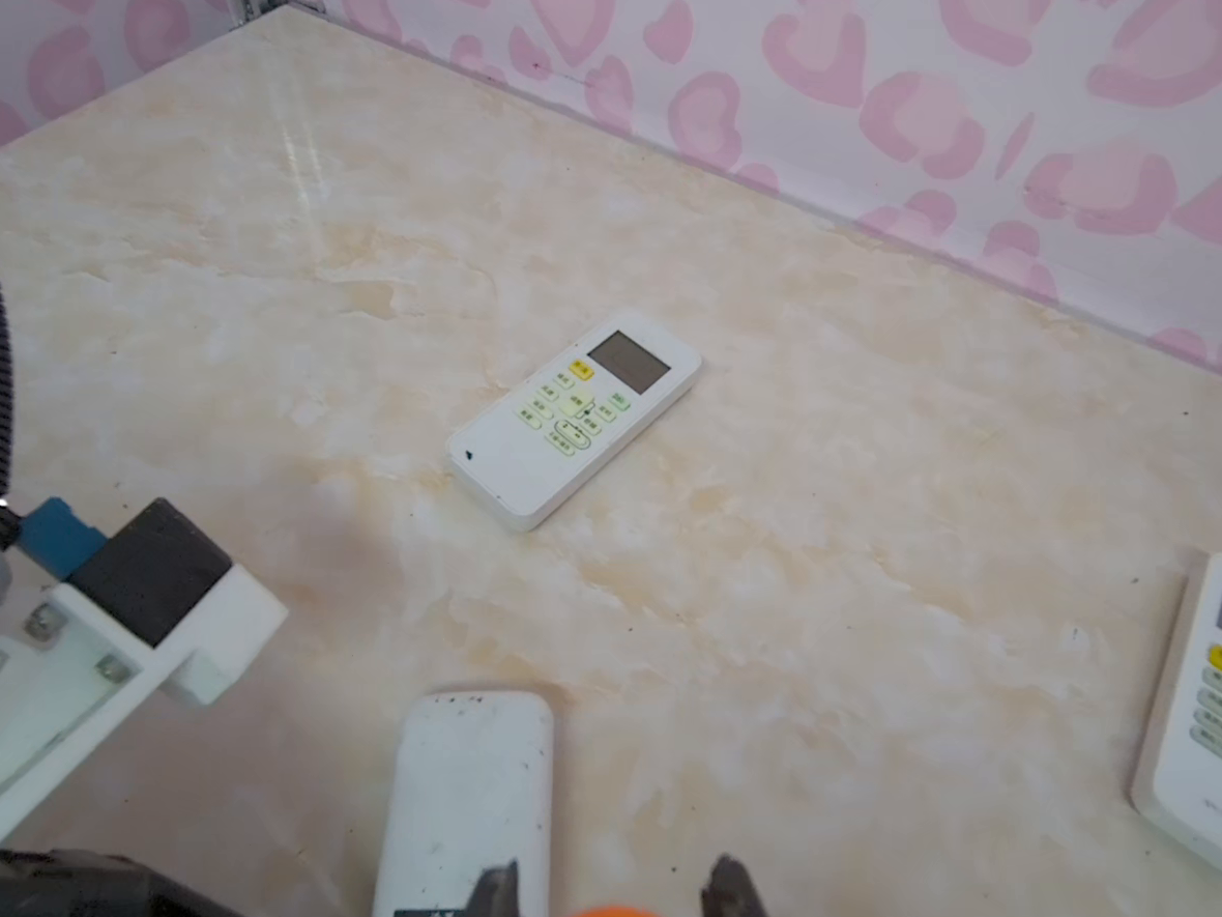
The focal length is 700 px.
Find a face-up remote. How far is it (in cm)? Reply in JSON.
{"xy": [550, 434], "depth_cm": 31.7}
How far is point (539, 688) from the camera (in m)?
0.270
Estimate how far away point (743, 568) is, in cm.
30.6
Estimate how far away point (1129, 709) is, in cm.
28.5
